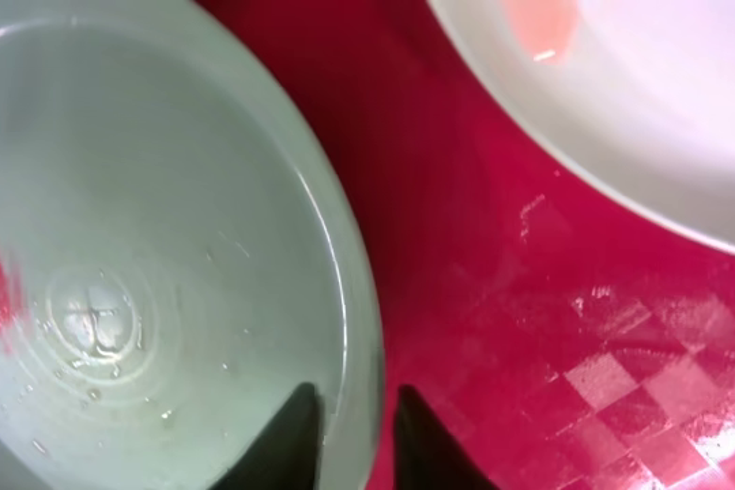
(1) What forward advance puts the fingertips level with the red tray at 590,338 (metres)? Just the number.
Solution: 0.014
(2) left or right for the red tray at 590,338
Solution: right
